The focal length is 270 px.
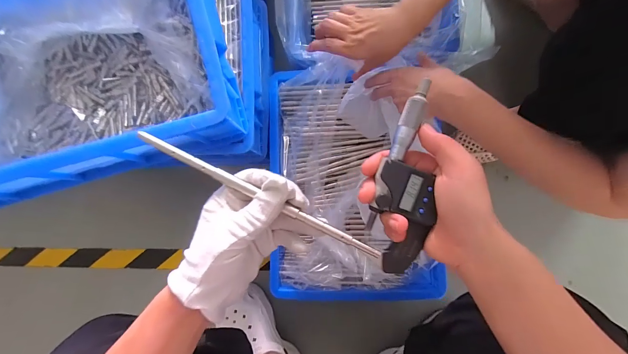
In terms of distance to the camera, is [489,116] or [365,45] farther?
[365,45]

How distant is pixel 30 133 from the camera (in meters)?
0.366

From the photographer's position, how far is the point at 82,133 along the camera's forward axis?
0.362m

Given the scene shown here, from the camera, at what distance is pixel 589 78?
27.8cm

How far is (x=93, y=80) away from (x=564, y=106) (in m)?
0.599

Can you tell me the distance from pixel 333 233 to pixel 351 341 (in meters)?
0.491

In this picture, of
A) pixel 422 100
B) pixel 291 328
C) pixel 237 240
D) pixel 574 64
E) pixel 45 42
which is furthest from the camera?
pixel 291 328

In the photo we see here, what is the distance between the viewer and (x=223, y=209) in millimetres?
212

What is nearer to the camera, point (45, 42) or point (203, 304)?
point (203, 304)

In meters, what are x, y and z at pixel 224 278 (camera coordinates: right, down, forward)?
(-0.067, 0.076, 0.199)

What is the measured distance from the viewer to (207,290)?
0.193 m

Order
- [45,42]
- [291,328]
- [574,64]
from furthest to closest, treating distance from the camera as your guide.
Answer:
[291,328]
[45,42]
[574,64]

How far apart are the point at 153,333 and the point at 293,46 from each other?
463mm

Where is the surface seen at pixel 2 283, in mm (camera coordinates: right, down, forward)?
(-693, 238, 595)

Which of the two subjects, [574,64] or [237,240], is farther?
[574,64]

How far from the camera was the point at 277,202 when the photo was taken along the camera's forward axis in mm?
194

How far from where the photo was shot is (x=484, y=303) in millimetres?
207

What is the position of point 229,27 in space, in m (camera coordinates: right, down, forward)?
(-0.130, -0.229, 0.410)

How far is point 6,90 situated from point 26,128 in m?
0.051

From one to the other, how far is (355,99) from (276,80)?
0.494ft

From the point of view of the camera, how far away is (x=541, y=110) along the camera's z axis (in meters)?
0.330

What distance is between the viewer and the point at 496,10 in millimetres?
549

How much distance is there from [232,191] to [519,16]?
2.080 feet
